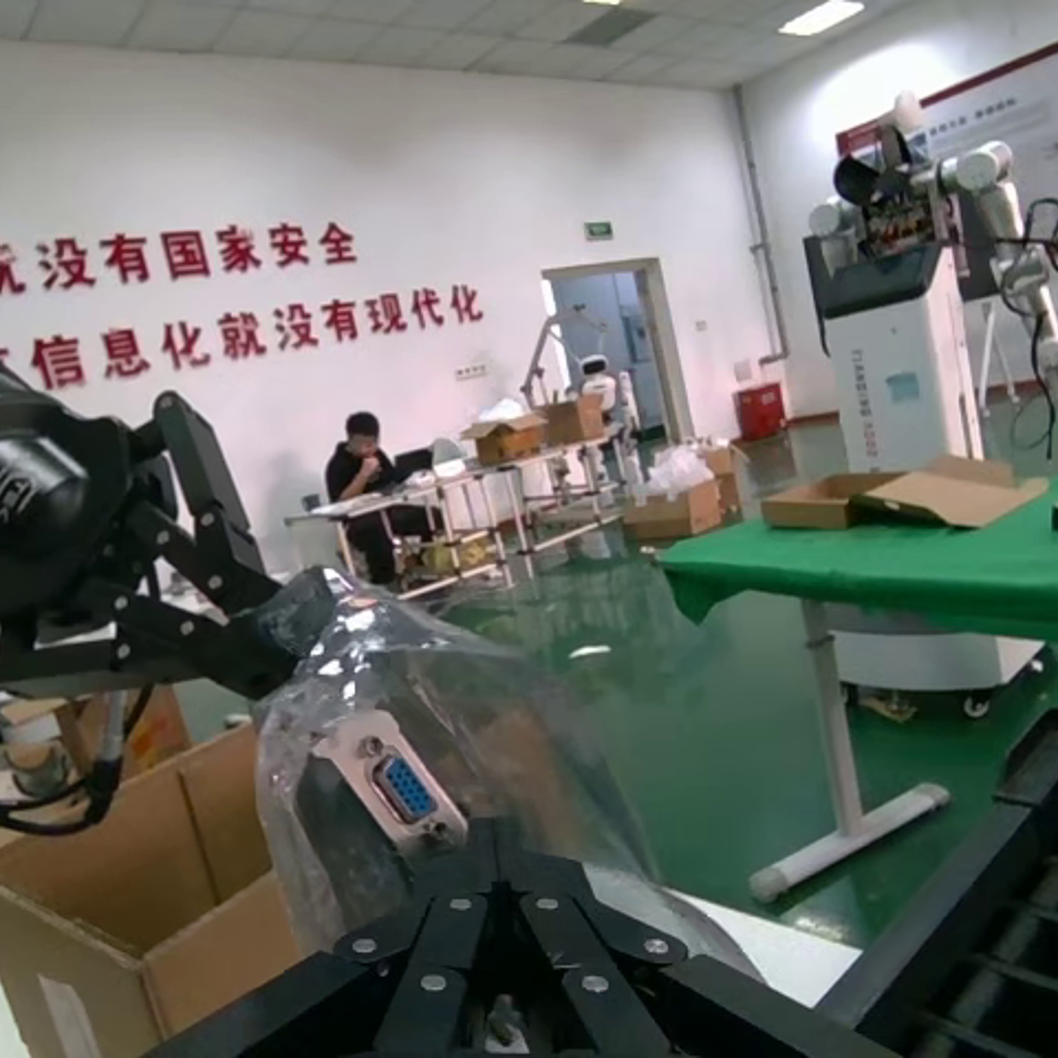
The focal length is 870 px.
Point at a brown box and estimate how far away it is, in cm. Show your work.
Location: (501, 441)
Edge pixels: (476, 445), (543, 432)
Apparent span = √((543 - 476)² + (445 - 432)²) = 68 px
True span ≈ 39.4 cm
Depth = focal length · true span / apparent span = 870 · 39.4 / 68 = 504.1 cm
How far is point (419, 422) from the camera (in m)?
5.823
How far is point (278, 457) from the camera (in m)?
5.303
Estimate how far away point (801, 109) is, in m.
6.792
